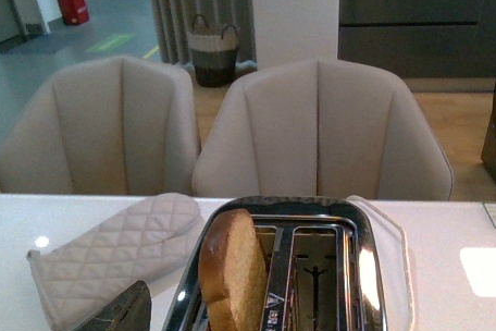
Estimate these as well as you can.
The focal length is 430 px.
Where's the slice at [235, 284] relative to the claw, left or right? Left
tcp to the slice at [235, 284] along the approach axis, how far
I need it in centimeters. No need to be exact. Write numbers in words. Sixteen centimetres
